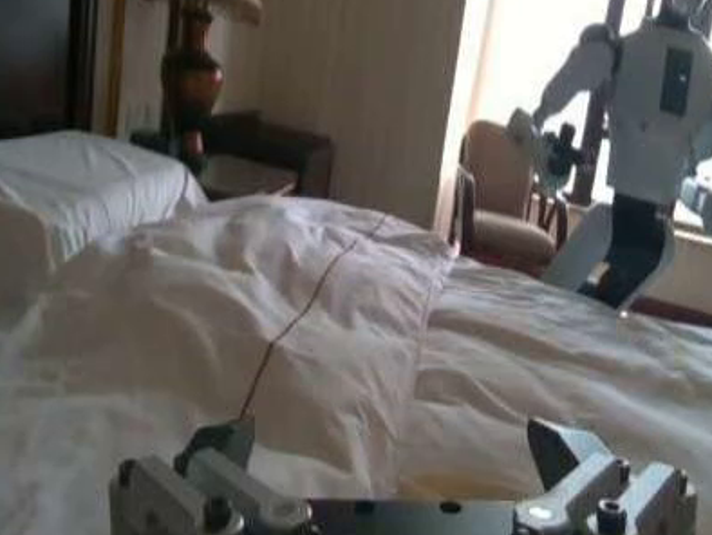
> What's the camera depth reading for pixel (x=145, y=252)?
around 0.901 meters
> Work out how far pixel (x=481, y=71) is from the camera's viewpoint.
around 4.238 meters
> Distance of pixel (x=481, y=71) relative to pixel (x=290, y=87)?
around 1.581 meters
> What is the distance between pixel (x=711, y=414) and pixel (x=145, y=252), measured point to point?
around 0.960 meters
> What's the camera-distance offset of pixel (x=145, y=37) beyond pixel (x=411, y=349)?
around 1.160 meters
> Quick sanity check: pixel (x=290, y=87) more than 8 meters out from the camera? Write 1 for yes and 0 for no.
0
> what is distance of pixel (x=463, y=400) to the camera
around 0.850 meters
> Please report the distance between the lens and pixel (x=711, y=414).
around 1.003 meters
